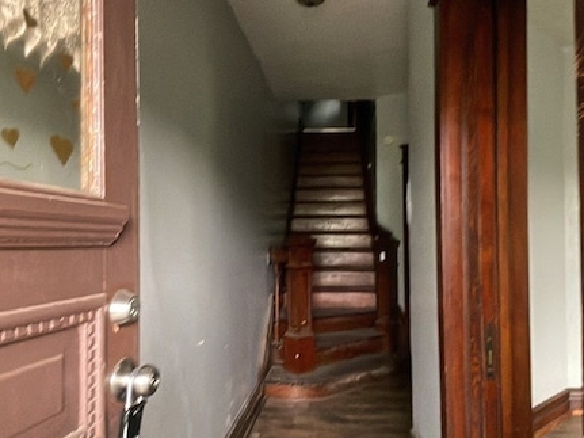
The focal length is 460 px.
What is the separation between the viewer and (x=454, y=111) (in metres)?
1.31

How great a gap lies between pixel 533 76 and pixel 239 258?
2.03m

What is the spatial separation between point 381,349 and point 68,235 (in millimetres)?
3448

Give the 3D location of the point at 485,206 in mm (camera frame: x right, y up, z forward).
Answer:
(562, 35, 1299)

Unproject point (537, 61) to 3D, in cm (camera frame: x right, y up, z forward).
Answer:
(146, 93, 267)

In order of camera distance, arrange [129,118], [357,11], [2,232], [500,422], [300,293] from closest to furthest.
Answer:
[2,232]
[129,118]
[500,422]
[357,11]
[300,293]

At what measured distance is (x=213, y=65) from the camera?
2.18 meters

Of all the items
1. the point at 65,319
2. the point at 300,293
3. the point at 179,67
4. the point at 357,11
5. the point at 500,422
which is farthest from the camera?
the point at 300,293

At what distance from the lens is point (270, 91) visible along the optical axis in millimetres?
3890

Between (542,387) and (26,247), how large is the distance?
9.57 feet

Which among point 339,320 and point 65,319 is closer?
point 65,319

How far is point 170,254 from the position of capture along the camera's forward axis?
5.22 feet

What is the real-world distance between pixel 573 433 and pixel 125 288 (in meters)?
2.81

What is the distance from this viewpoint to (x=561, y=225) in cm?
270

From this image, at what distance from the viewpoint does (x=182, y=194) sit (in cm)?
173

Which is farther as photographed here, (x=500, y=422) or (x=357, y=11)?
(x=357, y=11)

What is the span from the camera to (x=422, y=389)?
1774 mm

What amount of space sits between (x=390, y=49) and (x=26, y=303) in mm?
2945

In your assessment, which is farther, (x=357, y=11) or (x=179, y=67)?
(x=357, y=11)

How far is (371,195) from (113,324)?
4554 mm

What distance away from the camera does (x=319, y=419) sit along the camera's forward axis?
2805mm

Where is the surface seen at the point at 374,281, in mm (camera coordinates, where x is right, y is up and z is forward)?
(774, -580, 4216)

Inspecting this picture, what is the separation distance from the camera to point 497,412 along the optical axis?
1282 millimetres
